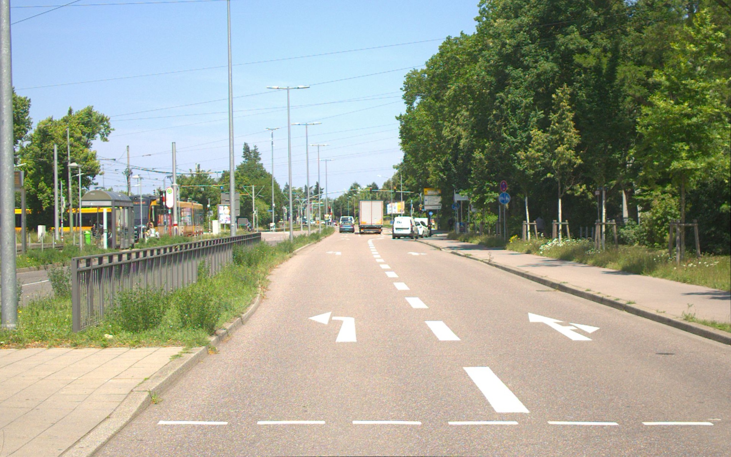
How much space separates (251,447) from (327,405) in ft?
6.10

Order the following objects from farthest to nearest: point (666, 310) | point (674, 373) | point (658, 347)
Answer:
1. point (666, 310)
2. point (658, 347)
3. point (674, 373)

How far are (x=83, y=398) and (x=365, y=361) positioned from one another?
13.4ft

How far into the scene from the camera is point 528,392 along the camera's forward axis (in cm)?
1134

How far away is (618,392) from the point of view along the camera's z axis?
1148 cm

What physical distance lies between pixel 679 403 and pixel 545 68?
4861cm

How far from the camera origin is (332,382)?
472 inches

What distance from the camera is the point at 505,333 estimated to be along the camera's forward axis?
683 inches

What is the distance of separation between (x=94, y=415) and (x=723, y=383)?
5836 mm

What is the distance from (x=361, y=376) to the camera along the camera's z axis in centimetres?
1243

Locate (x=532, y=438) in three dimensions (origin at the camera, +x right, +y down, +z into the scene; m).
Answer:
(1.16, 1.47, 8.96)

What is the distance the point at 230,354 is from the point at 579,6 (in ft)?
152

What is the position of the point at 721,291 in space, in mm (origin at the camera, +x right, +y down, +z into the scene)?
(6753, 1259, 24553)

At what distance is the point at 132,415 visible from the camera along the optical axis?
9.76 metres

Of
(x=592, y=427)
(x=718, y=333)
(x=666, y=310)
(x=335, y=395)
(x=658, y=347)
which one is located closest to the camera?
(x=592, y=427)

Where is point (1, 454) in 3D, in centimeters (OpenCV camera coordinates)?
(-223, 141, 804)

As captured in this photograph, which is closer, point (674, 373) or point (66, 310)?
point (674, 373)

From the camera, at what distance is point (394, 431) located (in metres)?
9.26

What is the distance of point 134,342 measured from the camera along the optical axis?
14.4m

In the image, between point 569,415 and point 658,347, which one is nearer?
point 569,415

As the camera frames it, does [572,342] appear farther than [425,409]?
Yes

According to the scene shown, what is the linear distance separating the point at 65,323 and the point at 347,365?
4.51 m

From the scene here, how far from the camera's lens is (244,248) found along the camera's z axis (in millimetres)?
34355
